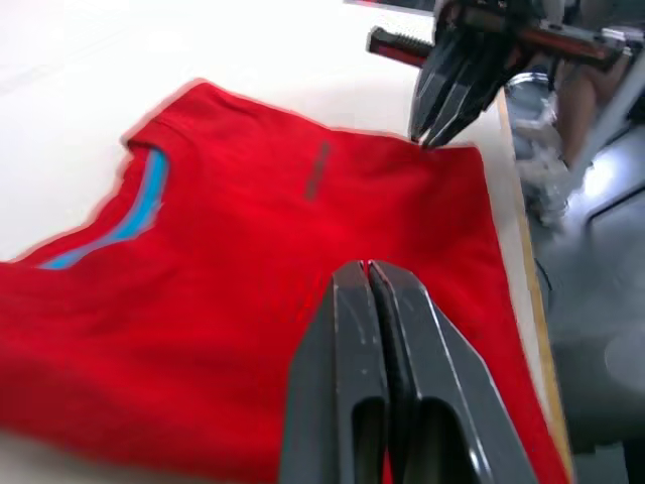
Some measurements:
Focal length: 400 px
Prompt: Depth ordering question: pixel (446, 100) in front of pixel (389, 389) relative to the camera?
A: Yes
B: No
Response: B: No

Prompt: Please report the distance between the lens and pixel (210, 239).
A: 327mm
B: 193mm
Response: B: 193mm

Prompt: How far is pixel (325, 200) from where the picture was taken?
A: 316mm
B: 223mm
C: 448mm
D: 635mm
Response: B: 223mm

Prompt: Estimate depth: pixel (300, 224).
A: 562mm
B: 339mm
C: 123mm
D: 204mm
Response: D: 204mm

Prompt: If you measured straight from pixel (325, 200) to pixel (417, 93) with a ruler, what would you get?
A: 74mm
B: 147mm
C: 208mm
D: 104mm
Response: A: 74mm

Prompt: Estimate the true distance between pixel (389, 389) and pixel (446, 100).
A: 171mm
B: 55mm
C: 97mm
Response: A: 171mm

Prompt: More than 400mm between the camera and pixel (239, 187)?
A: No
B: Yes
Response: A: No

